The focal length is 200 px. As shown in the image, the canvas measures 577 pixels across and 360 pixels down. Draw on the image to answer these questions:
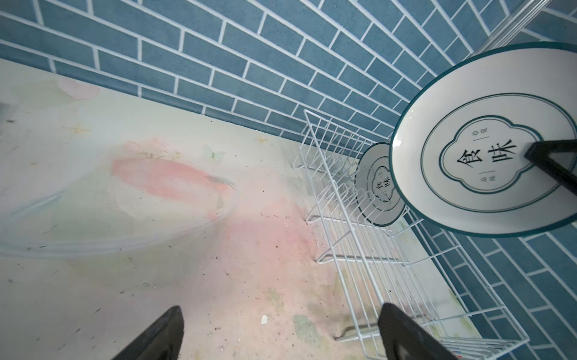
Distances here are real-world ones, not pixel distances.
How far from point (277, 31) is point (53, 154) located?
40.3cm

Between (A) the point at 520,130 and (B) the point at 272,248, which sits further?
(B) the point at 272,248

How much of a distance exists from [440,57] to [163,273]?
0.772m

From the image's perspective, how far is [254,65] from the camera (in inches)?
16.98

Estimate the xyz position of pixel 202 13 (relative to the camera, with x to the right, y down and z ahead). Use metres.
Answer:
(-0.134, -0.294, 0.347)

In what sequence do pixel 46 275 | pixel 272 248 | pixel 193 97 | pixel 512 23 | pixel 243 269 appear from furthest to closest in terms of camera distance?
pixel 512 23
pixel 193 97
pixel 272 248
pixel 243 269
pixel 46 275

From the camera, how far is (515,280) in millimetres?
469

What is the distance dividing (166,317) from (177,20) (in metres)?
0.440

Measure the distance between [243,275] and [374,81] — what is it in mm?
556

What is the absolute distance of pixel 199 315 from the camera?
0.238 meters

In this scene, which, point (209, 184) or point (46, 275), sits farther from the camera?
point (209, 184)

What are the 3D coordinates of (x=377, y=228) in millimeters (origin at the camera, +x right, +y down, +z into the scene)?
(242, 74, 507)

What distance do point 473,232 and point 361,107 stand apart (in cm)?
46.7

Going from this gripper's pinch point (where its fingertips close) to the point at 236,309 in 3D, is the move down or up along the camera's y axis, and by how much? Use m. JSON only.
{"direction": "down", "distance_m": 0.085}

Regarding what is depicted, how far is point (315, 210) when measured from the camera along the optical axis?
0.449 m

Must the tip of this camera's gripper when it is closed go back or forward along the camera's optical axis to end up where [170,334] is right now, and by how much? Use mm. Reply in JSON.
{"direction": "back", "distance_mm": 18}

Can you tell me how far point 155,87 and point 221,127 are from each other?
144 millimetres

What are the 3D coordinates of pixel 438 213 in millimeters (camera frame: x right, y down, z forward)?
(199, 19, 254)

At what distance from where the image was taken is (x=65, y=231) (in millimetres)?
224

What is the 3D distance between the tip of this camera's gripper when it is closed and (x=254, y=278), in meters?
0.214

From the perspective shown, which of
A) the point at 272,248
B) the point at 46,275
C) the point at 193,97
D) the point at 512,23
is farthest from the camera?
the point at 512,23

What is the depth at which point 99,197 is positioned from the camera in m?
0.259

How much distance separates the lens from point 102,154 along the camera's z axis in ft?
0.964

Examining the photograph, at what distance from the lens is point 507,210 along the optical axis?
21.7 centimetres

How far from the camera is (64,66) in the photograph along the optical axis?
13.89 inches

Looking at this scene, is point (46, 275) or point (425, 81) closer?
point (46, 275)

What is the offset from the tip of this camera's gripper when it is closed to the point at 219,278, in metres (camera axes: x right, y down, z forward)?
(-0.081, 0.052, 0.179)
